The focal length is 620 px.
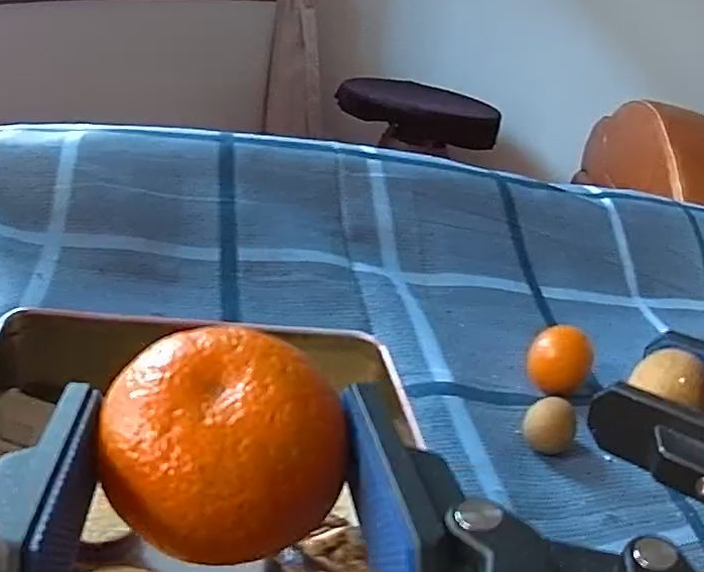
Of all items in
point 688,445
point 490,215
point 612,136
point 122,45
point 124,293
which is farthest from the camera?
point 612,136

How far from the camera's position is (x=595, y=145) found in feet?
6.433

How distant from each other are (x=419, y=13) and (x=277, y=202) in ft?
7.430

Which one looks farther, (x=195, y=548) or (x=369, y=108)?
(x=369, y=108)

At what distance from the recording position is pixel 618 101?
7.458 feet

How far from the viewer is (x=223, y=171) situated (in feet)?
1.272

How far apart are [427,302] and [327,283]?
6.1 cm

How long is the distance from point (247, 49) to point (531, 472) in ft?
7.034

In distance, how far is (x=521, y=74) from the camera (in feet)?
7.714

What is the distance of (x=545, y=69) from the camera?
2.313m

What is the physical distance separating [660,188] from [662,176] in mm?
28

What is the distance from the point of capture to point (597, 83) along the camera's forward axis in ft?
7.455

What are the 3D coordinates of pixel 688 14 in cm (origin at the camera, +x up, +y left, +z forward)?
(102.0, -141.4, 203.8)

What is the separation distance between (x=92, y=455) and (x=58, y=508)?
2.0 cm

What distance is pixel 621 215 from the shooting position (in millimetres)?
475

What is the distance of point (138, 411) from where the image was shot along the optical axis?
9.8 cm

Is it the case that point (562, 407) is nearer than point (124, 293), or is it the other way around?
point (562, 407)

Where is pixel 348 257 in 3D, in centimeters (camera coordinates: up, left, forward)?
(1.7, 0.2, 37.5)

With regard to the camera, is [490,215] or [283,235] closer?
[283,235]

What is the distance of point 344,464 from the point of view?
0.108 m

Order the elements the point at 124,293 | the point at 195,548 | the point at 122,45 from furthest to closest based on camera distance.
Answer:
the point at 122,45 > the point at 124,293 > the point at 195,548

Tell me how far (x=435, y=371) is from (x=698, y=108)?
2454 millimetres

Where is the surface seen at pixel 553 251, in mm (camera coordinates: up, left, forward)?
(23, -149, 437)
